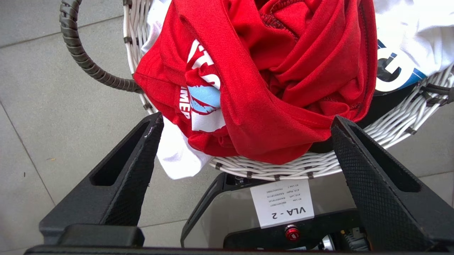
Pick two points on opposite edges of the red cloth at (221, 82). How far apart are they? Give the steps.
Real size ≈ 24.4 cm
Endpoints: (136, 82), (375, 82)
Apparent size = 375 - 136 = 239 px
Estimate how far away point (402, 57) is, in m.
0.24
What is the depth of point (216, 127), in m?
0.21
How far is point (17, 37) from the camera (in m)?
0.57
